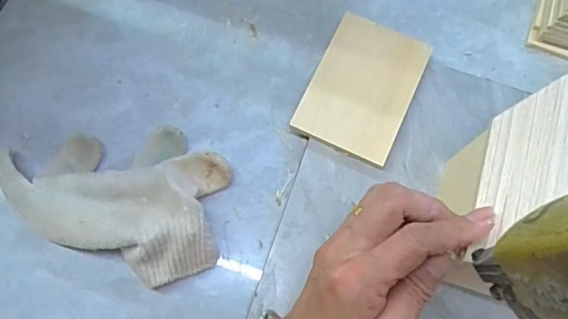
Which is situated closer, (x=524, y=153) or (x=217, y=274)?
(x=524, y=153)

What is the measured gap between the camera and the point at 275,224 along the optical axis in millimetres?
339

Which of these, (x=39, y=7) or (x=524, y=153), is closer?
(x=524, y=153)

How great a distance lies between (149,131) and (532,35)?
31.6 cm

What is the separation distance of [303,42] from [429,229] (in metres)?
0.20

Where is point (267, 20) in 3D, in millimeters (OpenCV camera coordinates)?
(-14, -115, 394)

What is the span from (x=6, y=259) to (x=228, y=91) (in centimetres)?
19.8

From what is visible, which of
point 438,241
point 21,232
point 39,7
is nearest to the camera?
point 438,241

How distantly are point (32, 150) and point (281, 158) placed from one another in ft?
0.61

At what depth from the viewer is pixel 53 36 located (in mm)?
380

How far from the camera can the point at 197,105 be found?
14.49 inches

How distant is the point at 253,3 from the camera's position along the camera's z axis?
399 millimetres

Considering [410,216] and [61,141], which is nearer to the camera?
[410,216]

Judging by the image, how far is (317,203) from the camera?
341mm

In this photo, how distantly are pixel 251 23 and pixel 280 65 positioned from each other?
4.5cm

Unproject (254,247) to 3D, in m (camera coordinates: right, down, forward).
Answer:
(-0.021, 0.062, 0.337)

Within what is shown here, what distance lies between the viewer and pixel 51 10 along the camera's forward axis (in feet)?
1.27

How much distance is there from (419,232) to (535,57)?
0.768ft

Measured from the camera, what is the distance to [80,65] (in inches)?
14.65

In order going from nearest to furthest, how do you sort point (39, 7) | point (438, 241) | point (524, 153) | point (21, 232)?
point (438, 241) → point (524, 153) → point (21, 232) → point (39, 7)

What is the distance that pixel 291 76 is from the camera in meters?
0.38

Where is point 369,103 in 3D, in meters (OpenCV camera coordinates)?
(0.063, -0.042, 0.355)

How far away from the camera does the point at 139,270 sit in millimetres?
314
